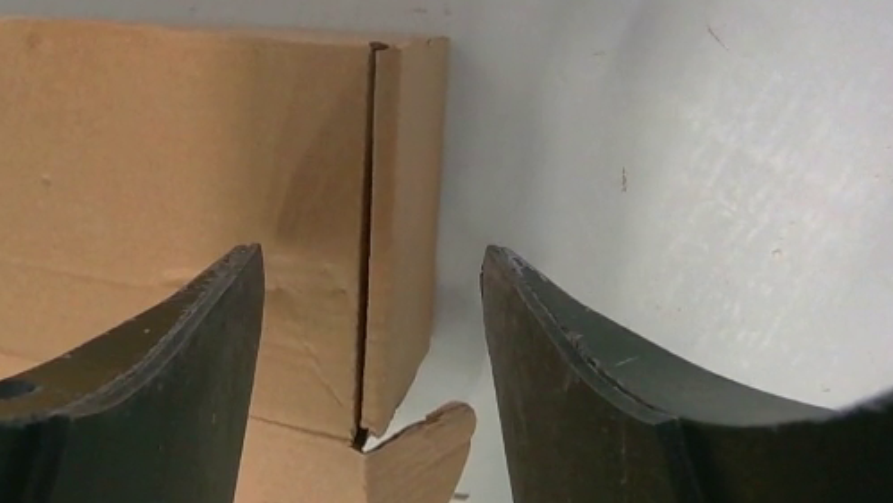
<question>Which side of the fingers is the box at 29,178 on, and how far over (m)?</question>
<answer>left 0.088 m</answer>
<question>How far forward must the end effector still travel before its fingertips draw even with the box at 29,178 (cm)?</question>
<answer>approx. 3.3 cm</answer>
